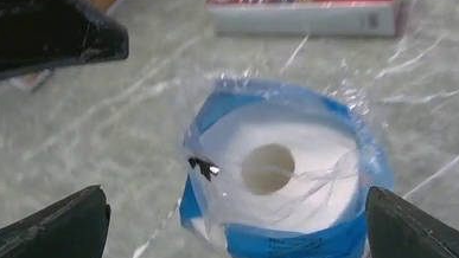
Measured along the approach axis, the fingertips are short of the red printed cardboard box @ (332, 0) by 306 mm.
The sideways correction needed to align the end effector with the red printed cardboard box is 81 mm to the right.
